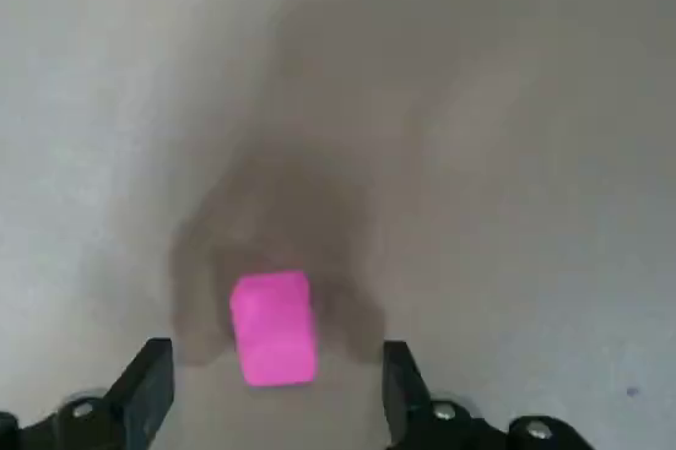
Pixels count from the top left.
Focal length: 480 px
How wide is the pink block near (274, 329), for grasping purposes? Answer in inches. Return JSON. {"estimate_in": 1.0}
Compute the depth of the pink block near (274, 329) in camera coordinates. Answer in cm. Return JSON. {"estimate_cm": 14.2}
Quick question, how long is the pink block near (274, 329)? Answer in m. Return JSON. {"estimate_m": 0.035}
